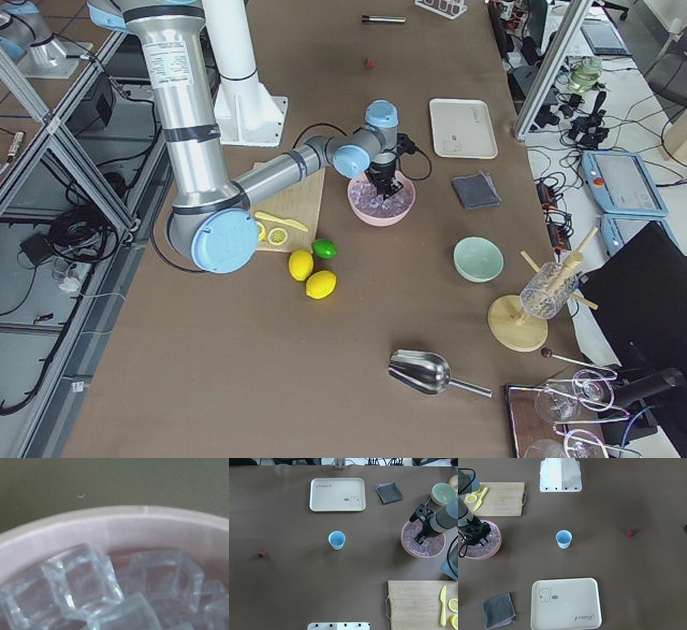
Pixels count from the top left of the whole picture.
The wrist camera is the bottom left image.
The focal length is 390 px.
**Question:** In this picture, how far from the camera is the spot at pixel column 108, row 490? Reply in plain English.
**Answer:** From the lens, the spot at pixel column 108, row 490 is about 8.7 inches away.

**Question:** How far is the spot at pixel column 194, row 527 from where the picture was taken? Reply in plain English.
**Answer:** The camera's distance to the spot at pixel column 194, row 527 comes out to 5.0 inches.

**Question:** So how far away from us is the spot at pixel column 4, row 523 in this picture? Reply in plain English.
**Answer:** The depth of the spot at pixel column 4, row 523 is 8.4 inches.

